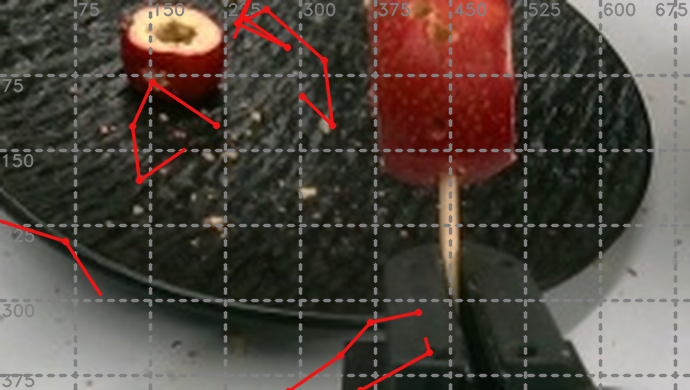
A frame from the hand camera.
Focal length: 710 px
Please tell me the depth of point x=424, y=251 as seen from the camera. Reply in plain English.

Somewhere near 4.2 inches.

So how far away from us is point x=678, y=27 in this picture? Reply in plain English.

Roughly 12.6 inches.

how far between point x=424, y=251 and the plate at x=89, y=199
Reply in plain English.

That's roughly 3.8 inches.

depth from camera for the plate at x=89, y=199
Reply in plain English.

6.7 inches or so.

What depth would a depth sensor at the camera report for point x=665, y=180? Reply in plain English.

It's 9.3 inches away.

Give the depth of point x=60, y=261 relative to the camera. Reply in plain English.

Looks like 7.0 inches.

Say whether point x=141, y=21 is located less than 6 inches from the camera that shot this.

No.

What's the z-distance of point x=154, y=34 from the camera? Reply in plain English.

The camera is 8.2 inches from point x=154, y=34.

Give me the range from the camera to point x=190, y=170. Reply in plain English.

Depth: 7.5 inches.

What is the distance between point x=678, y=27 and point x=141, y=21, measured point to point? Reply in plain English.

About 9.4 inches apart.

